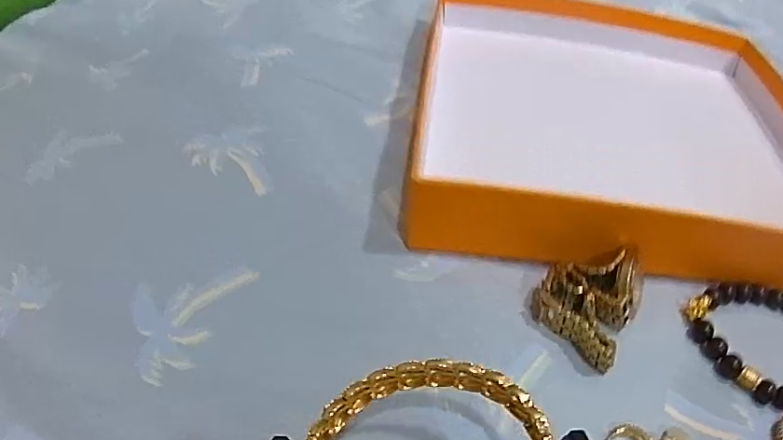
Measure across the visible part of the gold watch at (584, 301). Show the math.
Actual span ≈ 3.2 cm
Endpoints: (539, 282), (629, 320)
Span in pixels = √((629 - 539)² + (320 - 282)²) = 98 px
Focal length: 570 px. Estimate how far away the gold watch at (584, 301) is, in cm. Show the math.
Distance from the camera = focal length × actual span / span in pixels = 570 × 3.2 / 98 = 18.6 cm
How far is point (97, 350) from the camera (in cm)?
16.4
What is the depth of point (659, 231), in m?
0.186
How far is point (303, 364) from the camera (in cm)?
16.8
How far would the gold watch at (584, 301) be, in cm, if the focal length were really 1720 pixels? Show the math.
Distance from the camera = focal length × actual span / span in pixels = 1720 × 3.2 / 98 = 56.2 cm
